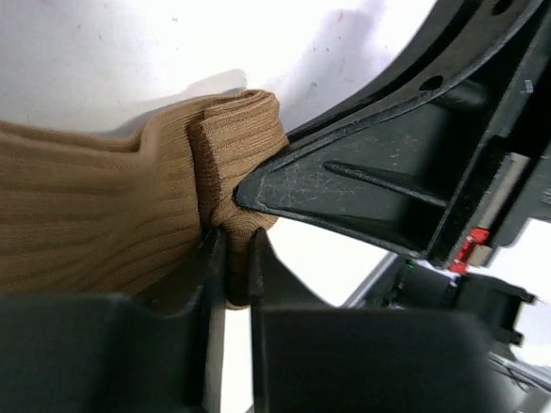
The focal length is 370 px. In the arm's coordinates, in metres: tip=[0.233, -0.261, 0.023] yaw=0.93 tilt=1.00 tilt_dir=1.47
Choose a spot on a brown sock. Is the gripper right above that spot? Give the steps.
Brown sock: at (64, 213)
Spot straight below the gripper: (212, 220)
Offset right in the image ~ -0.064 m
Offset up in the image ~ 0.035 m
Image right, in the arm's axes = (cos(yaw), sin(yaw)) = (cos(0.93), sin(0.93)) = (0.598, 0.802)
Image up, in the arm's axes = (-sin(yaw), cos(yaw)) = (-0.802, 0.598)
Move = offset right * image right + offset up * image up = -0.064 * (0.598, 0.802) + 0.035 * (-0.802, 0.598) = (-0.066, -0.030) m
Target = tip + move = (0.233, -0.261) + (-0.066, -0.030) = (0.167, -0.291) m
Distance to move = sqrt((-0.066)**2 + (-0.030)**2) = 0.072 m
Lined up (within 0.02 m)? 0.072 >= 0.02, so no
